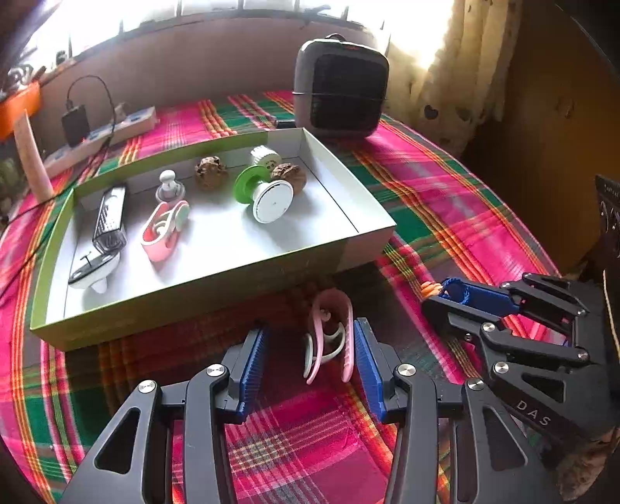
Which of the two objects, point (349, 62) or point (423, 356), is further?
point (349, 62)

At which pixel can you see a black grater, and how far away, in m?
[110,218], 0.129 m

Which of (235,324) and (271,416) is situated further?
(235,324)

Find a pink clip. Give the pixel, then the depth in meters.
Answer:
[331, 335], 0.121 meters

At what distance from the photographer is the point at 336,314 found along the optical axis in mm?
132

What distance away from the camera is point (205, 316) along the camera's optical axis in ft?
0.408

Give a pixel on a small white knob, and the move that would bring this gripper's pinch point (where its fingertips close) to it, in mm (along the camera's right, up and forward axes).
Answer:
(168,186), offset (-111, 95, 26)

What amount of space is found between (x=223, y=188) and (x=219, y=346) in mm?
134

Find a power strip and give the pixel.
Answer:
(108,131)

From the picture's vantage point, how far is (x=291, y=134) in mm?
209

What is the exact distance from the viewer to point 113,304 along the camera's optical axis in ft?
0.270

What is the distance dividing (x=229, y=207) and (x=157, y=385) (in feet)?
0.471

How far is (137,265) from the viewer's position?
0.135 m

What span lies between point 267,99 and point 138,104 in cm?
30.4

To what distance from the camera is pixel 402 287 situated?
15.5 centimetres

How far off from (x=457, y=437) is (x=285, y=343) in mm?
96

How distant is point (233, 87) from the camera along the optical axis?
43.0cm

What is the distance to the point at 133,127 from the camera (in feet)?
0.824

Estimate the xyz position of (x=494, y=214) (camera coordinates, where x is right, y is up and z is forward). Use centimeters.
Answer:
(24.2, 6.4, 24.1)

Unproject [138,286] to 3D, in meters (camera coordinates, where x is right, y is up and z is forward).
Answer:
(-0.112, -0.015, 0.127)

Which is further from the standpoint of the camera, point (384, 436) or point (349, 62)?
point (349, 62)

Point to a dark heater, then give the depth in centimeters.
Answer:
(341, 85), 21.6 centimeters

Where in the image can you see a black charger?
[76,118]
